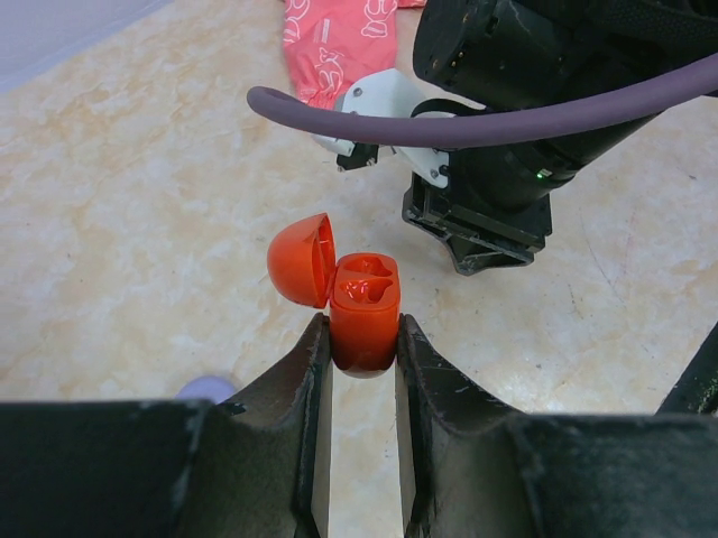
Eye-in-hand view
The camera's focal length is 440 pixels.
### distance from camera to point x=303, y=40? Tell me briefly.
Close to 484 mm.

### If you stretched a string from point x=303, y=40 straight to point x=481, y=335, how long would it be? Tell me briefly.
Around 371 mm, point to point.

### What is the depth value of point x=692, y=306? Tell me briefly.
About 369 mm from the camera.

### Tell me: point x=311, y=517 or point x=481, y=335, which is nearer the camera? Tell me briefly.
Point x=311, y=517 is nearer.

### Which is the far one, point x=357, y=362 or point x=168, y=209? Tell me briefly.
Point x=168, y=209 is further away.

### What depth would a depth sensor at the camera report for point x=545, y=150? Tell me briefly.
It's 225 mm away.

